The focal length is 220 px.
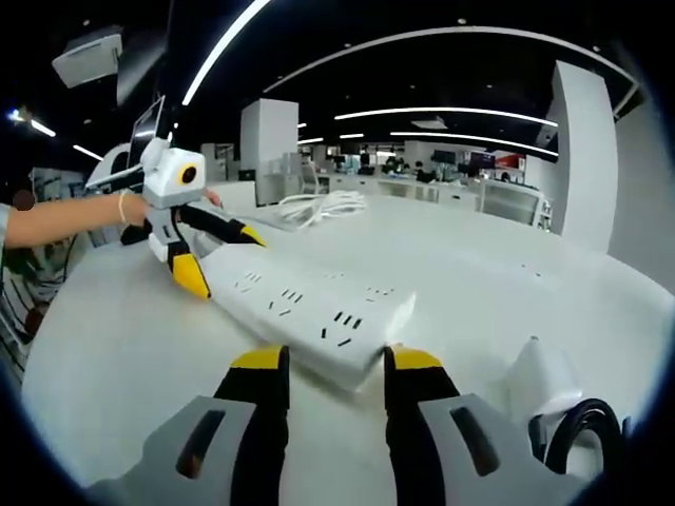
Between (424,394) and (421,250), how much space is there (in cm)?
28.3

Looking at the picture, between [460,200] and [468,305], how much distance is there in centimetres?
206.1

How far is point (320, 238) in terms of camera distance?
1.201 feet

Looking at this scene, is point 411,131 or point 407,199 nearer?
point 407,199

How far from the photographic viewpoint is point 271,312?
141mm

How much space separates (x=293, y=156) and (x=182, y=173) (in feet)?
12.604

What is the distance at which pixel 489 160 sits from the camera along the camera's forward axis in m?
3.603

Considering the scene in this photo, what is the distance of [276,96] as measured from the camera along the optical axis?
385.8 cm

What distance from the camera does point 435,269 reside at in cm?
26.1

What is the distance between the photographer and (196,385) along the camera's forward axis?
10.0cm

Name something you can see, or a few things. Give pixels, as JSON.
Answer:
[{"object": "white charger", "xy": [539, 382]}, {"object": "dark cord", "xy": [578, 427]}]

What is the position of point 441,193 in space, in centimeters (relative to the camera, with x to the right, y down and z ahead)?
(105.7, -58.5, 201.5)

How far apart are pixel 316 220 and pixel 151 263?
1.059ft

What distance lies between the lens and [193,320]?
0.515 ft

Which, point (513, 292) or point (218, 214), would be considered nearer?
point (513, 292)

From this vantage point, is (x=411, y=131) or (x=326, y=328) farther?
(x=411, y=131)

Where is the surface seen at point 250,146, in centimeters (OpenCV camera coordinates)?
(-184.3, -227.7, 417.4)

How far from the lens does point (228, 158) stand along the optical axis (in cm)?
479.6
